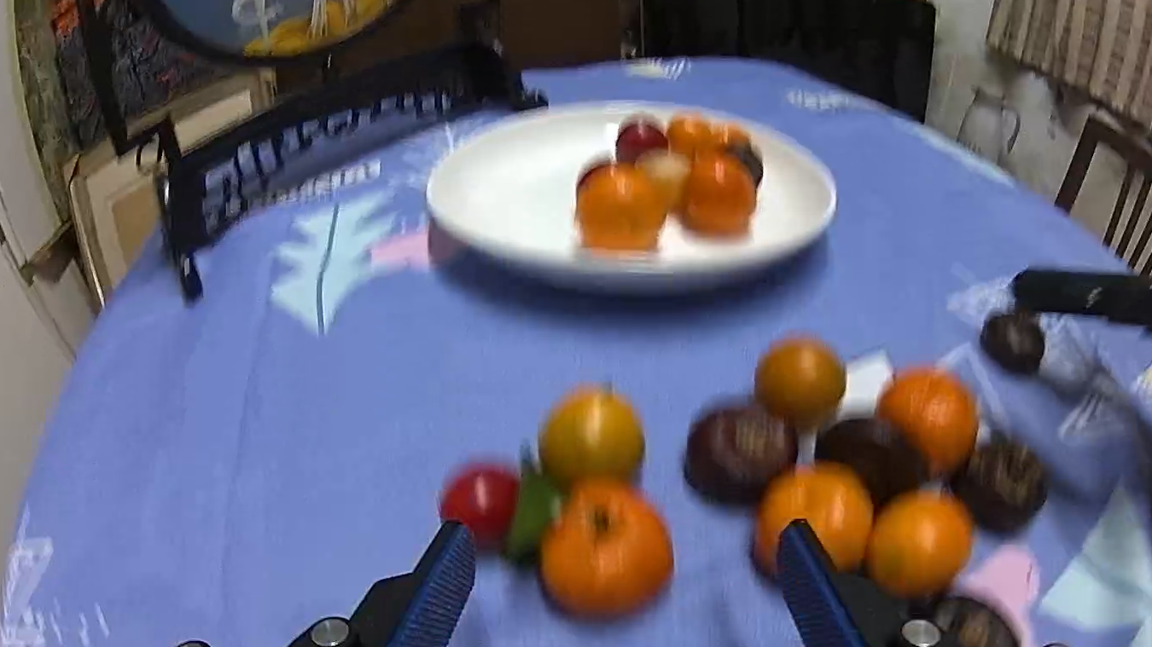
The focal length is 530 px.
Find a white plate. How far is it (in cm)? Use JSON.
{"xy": [496, 210], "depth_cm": 31.4}
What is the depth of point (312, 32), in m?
0.311
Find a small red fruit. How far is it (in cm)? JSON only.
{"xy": [481, 503], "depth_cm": 15.7}
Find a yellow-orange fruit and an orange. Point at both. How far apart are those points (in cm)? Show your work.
Yellow-orange fruit: at (590, 434), depth: about 16.8 cm
Orange: at (606, 561), depth: about 14.0 cm
Offset across the image: about 3.4 cm
Depth offset = 16.8 - 14.0 = 2.8 cm
Straight-line distance = sqrt(offset across the image^2 + depth offset^2) = sqrt(3.4^2 + 2.8^2) = 4.4 cm
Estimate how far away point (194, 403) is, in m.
0.215
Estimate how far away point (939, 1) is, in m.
1.105
